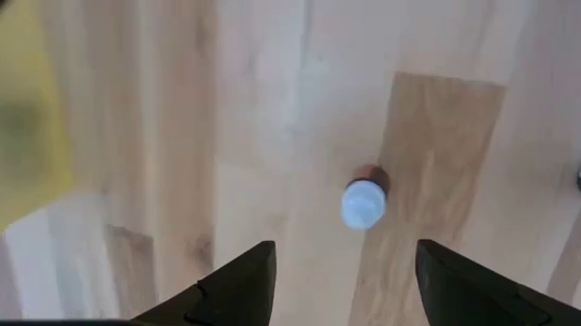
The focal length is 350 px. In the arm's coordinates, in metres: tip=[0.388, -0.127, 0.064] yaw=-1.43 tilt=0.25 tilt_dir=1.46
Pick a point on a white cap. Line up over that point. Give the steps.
White cap: pixel (363, 204)
Going straight down, the gripper lands at: (360, 226)
Error right in the image ≈ 0.001 m
Error up in the image ≈ 0.008 m
Image right, in the arm's axes = (cos(yaw), sin(yaw)) = (cos(-1.43), sin(-1.43)) = (0.140, -0.990)
Image up, in the arm's axes = (-sin(yaw), cos(yaw)) = (0.990, 0.140)
Move = error right × image right + error up × image up = 0.001 × (0.140, -0.990) + 0.008 × (0.990, 0.140) = (0.008, 0.000) m
New position = tip + move = (0.388, -0.127) + (0.008, 0.000) = (0.396, -0.127) m
Length of the move = √(0.008² + 0.000²) = 0.008 m
Lined up already (within 0.02 m)? 0.008 < 0.02, so yes
